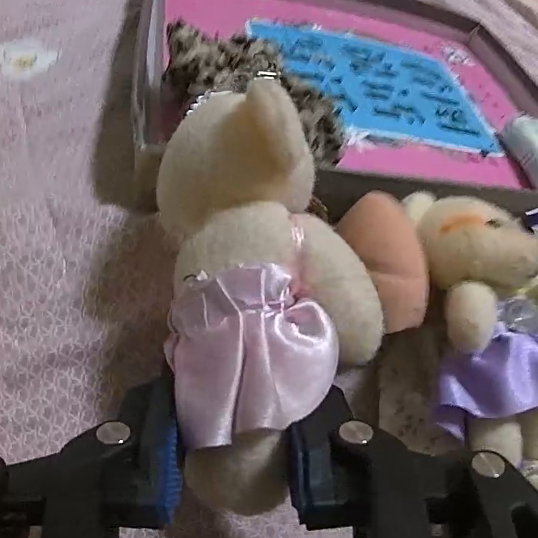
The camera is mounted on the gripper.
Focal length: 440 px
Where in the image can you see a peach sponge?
x=388, y=266

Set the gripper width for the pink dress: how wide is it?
0.035 m

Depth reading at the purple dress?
0.109 m

